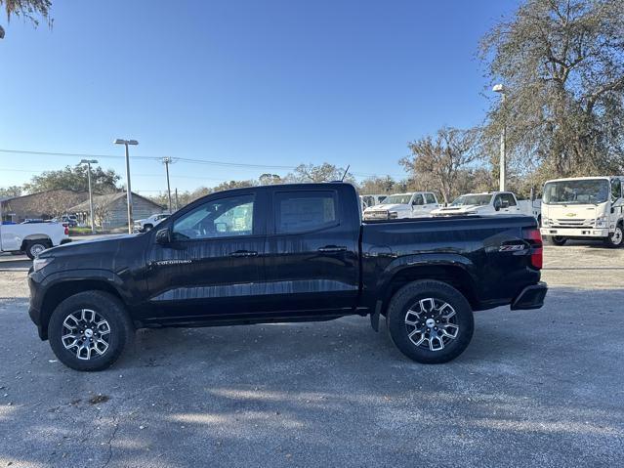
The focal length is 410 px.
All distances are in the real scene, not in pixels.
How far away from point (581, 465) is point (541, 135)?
18294 mm

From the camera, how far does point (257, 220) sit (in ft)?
14.3

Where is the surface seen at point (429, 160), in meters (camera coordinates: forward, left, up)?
(41.55, -12.01, 7.50)

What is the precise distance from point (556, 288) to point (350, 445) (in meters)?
6.51

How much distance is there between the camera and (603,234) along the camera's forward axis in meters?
12.3

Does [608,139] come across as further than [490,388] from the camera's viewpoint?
Yes

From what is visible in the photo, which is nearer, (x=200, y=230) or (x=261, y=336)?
(x=200, y=230)

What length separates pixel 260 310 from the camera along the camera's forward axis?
14.2 feet

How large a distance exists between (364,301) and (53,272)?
3281 millimetres

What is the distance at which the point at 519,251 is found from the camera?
4.29 meters

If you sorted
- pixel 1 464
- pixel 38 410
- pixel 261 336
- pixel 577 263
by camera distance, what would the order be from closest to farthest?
pixel 1 464 < pixel 38 410 < pixel 261 336 < pixel 577 263

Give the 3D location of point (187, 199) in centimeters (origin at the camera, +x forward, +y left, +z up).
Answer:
(7872, 2425, 662)

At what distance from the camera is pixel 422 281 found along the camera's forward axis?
170 inches

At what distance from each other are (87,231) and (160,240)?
44620mm

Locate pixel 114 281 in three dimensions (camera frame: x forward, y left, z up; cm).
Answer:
(421, 205, -50)

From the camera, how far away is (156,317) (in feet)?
14.2

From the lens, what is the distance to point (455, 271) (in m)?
4.38

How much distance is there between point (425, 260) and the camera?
4202 mm

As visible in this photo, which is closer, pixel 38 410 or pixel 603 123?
pixel 38 410

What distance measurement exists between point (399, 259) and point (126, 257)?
285 cm

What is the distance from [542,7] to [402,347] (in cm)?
1814

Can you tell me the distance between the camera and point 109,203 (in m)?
54.1

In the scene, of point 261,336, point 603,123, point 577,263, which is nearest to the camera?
point 261,336
